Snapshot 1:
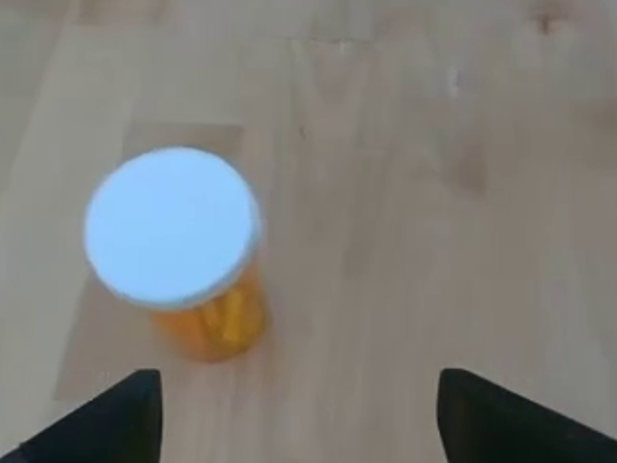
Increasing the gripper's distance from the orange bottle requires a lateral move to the right.
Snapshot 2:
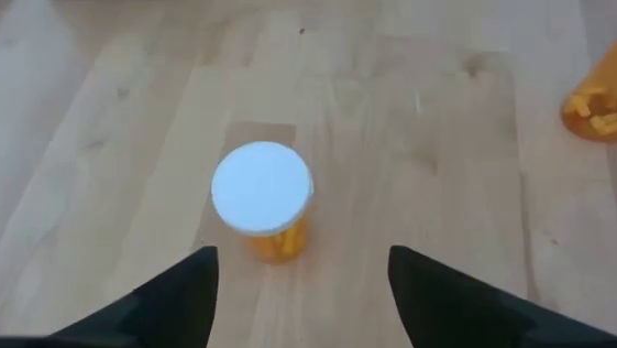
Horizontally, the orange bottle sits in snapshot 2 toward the right.
